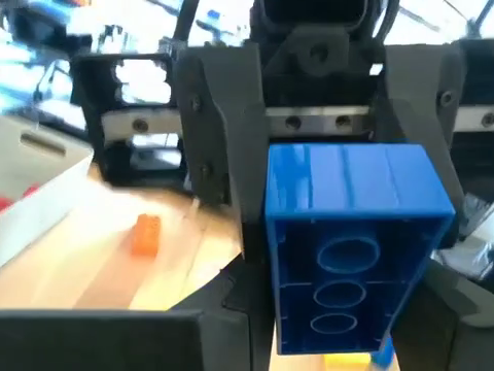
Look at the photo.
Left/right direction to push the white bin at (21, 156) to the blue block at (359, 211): right.
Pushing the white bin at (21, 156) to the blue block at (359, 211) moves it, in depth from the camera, closer
